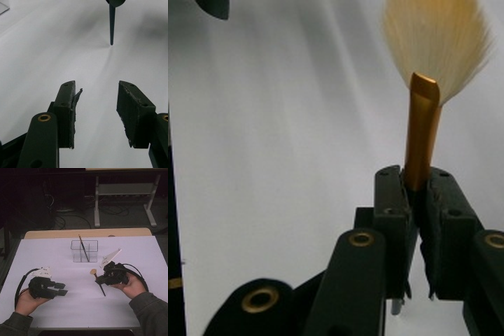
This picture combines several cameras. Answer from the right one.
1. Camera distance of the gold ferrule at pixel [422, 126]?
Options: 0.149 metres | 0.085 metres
0.085 metres
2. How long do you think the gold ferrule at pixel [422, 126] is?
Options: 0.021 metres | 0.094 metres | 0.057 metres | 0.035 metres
0.035 metres
